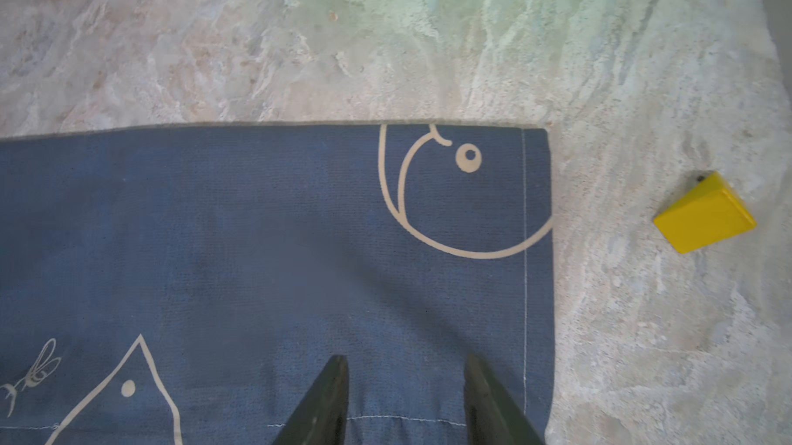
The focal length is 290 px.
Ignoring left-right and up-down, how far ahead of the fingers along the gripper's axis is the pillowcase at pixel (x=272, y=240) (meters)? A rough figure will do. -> 0.13m
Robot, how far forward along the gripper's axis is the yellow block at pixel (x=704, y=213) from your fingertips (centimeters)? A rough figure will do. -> 11cm
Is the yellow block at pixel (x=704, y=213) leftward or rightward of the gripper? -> right
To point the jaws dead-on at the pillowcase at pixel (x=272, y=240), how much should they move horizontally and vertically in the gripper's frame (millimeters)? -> left 110mm and down 47mm
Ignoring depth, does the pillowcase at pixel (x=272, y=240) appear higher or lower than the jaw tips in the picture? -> higher
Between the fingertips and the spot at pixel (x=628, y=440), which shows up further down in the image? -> the spot at pixel (x=628, y=440)
